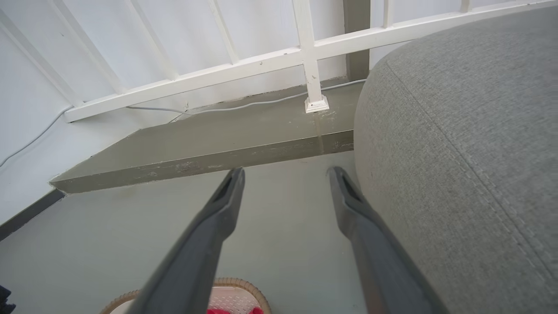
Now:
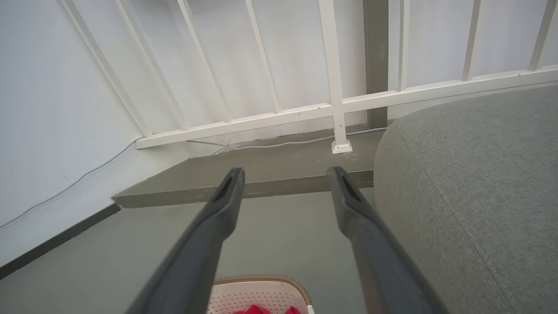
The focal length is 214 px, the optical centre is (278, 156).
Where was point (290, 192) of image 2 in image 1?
[257, 162]
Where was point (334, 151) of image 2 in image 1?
[307, 109]
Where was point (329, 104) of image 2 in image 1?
[298, 48]
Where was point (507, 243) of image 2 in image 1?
out of view
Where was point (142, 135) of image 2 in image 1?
[70, 104]
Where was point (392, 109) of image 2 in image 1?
[375, 53]
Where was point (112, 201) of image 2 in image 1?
[52, 187]
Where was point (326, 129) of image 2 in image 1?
[299, 85]
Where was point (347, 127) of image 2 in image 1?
[322, 81]
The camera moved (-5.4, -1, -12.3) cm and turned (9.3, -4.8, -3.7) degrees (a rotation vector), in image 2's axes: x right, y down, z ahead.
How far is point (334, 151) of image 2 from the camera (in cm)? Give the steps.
Match in image 1: (307, 109)
Lens distortion: small
Corrected for the turn = (307, 109) rotated by (-9.3, 4.8, 3.7) degrees = (327, 147)
Shift in x = 327 − 334 = -7 px, too small to triangulate
Estimated depth ≈ 78.0 cm
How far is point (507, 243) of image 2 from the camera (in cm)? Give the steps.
Match in image 1: out of view, so can't triangulate
Estimated depth ≈ 17.0 cm
